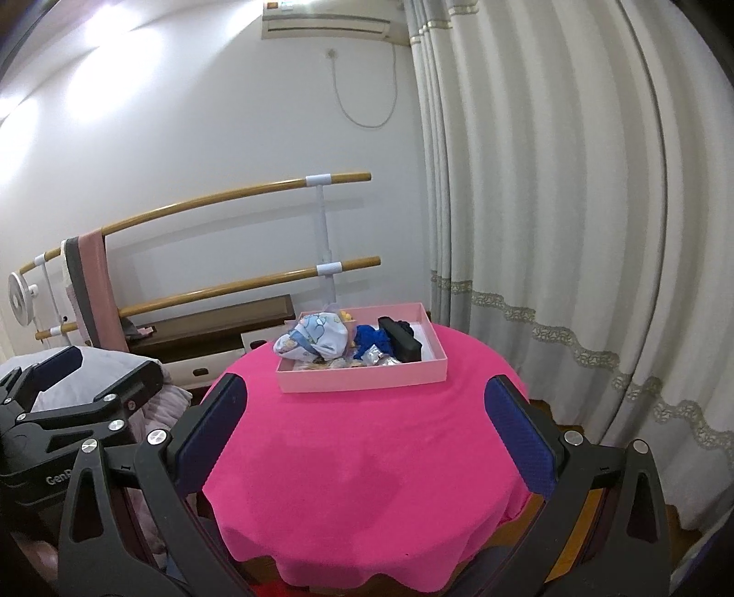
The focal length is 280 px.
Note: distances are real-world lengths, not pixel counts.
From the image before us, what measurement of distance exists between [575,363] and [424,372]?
869mm

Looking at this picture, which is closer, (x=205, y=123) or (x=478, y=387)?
(x=478, y=387)

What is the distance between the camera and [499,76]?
816mm

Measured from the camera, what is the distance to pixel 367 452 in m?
0.33

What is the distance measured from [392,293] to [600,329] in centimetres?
142.5

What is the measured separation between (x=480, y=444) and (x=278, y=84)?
179.8 centimetres

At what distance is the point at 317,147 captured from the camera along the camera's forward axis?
4.834 ft

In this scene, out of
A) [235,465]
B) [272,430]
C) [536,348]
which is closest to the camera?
[235,465]

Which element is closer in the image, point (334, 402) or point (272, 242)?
point (334, 402)

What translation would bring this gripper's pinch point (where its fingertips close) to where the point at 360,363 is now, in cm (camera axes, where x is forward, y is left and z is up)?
(38.2, 0.7, -8.5)

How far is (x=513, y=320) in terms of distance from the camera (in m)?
1.22

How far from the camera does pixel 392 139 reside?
5.203ft

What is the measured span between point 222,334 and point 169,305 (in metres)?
0.33

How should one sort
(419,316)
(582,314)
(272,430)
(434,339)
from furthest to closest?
(582,314)
(419,316)
(434,339)
(272,430)

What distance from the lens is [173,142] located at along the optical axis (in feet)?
3.72

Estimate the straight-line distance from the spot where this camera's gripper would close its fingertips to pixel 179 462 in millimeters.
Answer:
90

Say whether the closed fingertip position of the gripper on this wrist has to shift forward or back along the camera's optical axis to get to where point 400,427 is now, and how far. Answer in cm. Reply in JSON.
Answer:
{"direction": "forward", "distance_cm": 23.6}

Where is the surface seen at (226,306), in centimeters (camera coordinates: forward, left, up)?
(161.0, 85.4, -6.1)

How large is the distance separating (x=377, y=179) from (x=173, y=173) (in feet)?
4.08

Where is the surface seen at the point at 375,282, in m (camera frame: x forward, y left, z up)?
(1.927, -0.075, 0.096)

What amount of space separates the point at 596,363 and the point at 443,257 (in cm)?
102.6

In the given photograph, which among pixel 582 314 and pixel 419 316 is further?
pixel 582 314

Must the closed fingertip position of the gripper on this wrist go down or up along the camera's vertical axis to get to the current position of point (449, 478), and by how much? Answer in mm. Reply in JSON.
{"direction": "down", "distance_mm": 179}

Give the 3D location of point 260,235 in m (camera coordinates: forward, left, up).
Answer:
(1.558, 0.609, 0.360)

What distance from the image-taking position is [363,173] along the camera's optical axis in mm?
1375

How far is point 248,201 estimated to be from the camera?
57.73 inches

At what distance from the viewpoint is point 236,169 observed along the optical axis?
136.3cm
